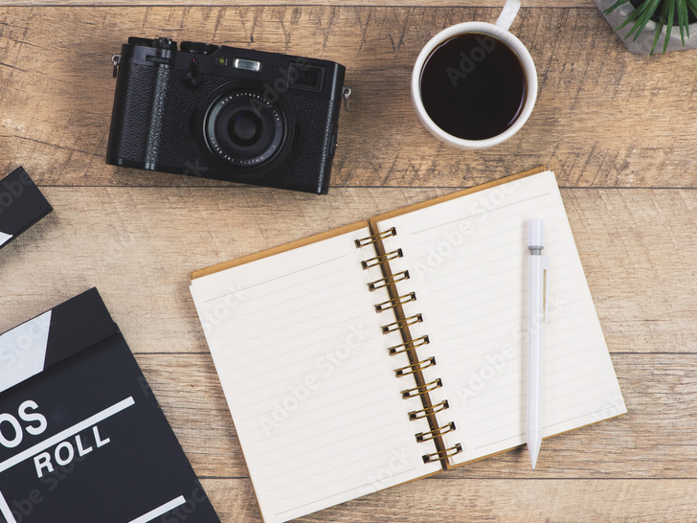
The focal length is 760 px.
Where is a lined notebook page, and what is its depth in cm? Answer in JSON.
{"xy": [308, 378], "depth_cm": 44.6}
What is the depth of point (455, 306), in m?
0.447
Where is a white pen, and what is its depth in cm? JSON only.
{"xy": [535, 336], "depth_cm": 43.9}
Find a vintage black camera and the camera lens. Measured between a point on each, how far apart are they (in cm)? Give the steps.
Vintage black camera: at (225, 114), depth ≈ 42.4 cm
Camera lens: at (246, 131), depth ≈ 43.0 cm
Gap in the image plane ≈ 1.5 cm
Depth gap = 43.0 - 42.4 = 0.6 cm
Distance = sqrt(gap in the image plane^2 + depth gap^2) = sqrt(1.5^2 + 0.6^2) = 1.6 cm
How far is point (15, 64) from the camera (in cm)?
45.4
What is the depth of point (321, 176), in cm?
43.5
